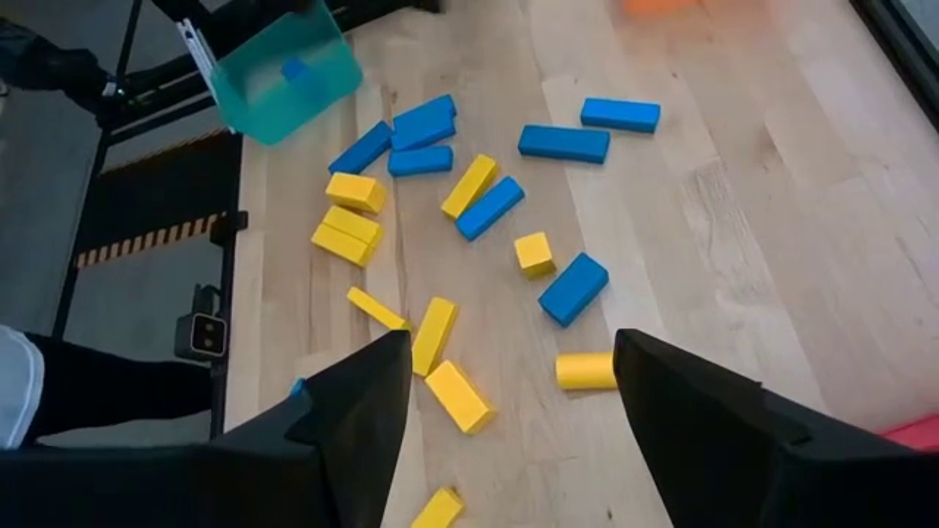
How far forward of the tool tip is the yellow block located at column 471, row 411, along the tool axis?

24.2 cm.

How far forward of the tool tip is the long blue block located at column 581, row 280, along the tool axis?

29.1 cm.

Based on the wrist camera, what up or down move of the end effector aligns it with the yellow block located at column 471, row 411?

Down: 20.3 cm.

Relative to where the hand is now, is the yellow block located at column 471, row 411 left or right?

Left.

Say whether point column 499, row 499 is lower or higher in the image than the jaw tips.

Lower.

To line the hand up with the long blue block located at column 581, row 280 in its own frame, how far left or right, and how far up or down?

Right: 8.6 cm, then down: 10.2 cm.

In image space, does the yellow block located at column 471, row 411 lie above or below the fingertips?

Below.

